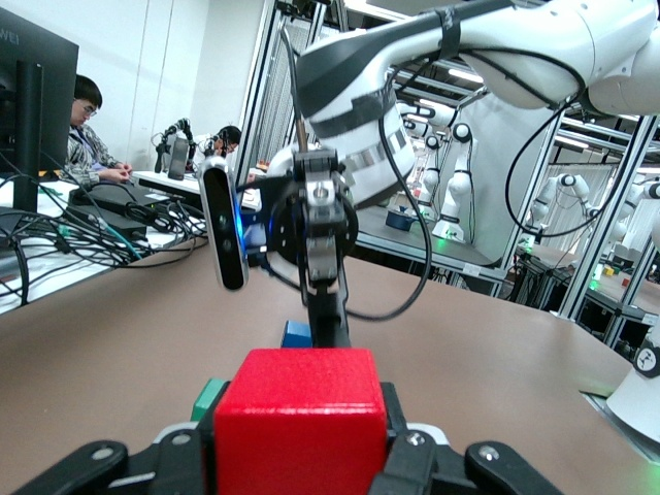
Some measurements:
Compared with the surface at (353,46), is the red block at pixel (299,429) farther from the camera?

no

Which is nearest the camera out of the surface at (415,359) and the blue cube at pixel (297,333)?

the blue cube at pixel (297,333)

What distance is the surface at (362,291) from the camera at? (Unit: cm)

approximately 106 centimetres

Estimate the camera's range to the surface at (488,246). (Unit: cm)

approximately 233 centimetres

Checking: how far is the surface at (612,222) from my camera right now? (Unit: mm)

approximately 1327 millimetres

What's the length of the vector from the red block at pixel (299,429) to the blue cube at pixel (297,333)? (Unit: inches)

approximately 20 inches

